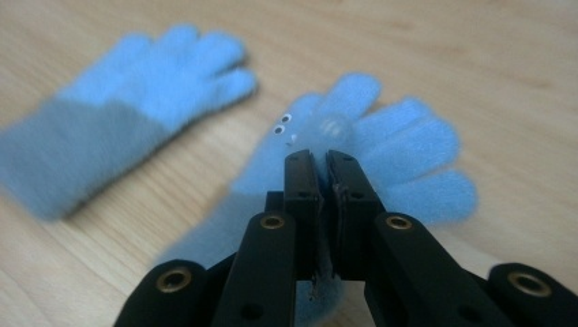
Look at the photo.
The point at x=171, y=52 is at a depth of 167 mm.
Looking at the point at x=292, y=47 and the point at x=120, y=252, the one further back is the point at x=292, y=47.
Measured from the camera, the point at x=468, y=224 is 130 mm away.
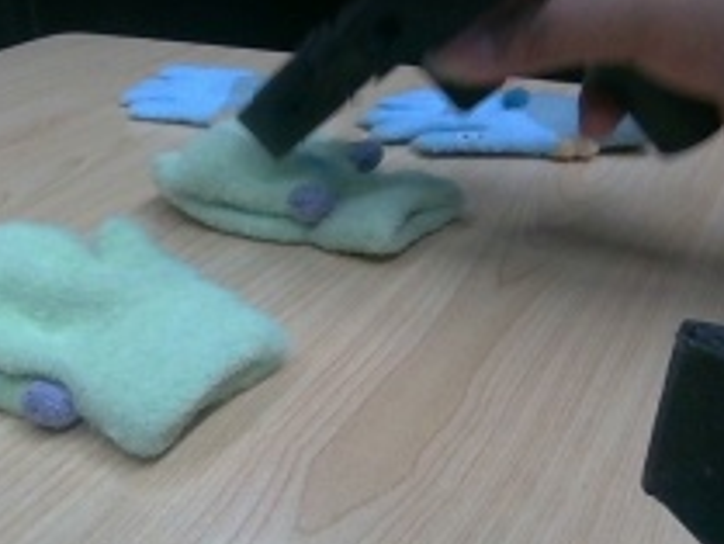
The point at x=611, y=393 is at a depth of 218 mm.
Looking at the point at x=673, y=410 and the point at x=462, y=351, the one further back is the point at x=462, y=351.
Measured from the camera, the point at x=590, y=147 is 365 mm away.
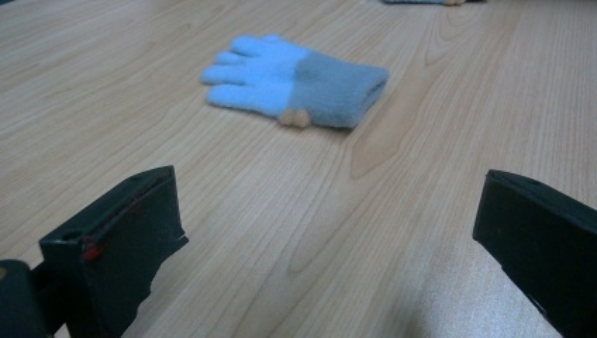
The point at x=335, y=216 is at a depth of 143 mm.
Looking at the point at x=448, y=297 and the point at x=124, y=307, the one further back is the point at x=448, y=297.
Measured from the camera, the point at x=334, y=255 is 130 mm away.
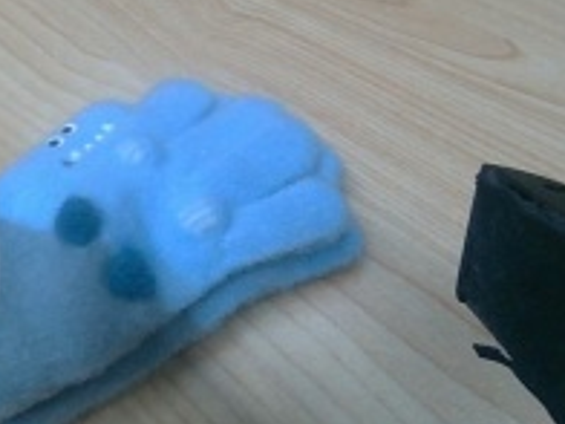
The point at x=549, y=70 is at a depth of 225 mm.
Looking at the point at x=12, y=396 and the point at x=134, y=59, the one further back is the point at x=134, y=59.
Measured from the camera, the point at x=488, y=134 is 210 mm away.
